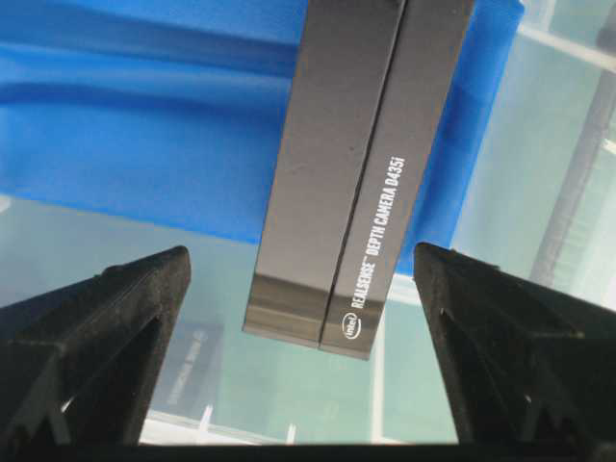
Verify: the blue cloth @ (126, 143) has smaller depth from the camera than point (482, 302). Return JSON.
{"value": false}

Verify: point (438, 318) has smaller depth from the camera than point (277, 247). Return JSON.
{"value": true}

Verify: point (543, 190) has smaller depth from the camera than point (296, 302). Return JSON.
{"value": false}

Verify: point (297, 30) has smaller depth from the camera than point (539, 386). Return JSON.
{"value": false}

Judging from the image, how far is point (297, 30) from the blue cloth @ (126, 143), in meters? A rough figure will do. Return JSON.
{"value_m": 0.10}

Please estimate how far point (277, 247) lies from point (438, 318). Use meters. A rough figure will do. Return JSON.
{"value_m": 0.11}

